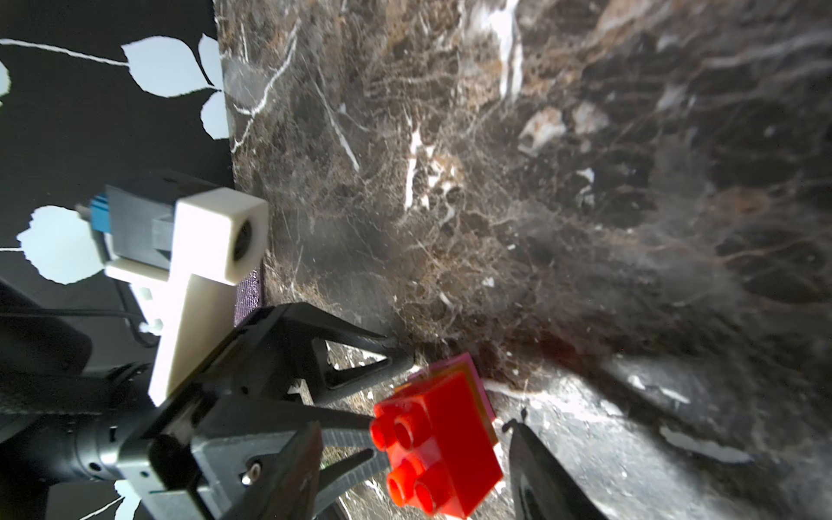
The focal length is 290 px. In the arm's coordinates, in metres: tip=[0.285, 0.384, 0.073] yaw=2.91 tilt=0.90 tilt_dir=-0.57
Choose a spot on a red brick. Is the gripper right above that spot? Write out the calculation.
Red brick: pixel (446, 445)
Where the gripper would land: (459, 404)
Error right in the picture ≈ 0.002 m
Error up in the picture ≈ -0.011 m
Picture right, in the arm's axes = (cos(yaw), sin(yaw)) = (cos(2.91), sin(2.91)) = (-0.973, 0.230)
Picture up, in the arm's axes = (-sin(yaw), cos(yaw)) = (-0.230, -0.973)
Move = error right · picture right + error up · picture up = 0.002 · (-0.973, 0.230) + (-0.011) · (-0.230, -0.973) = (0.001, 0.011) m
Goal = tip + move = (0.285, 0.384) + (0.001, 0.011) = (0.286, 0.395) m
Length of the move = √(0.001² + 0.011²) = 0.011 m
Lined up (within 0.02 m)? 0.011 < 0.02, so yes
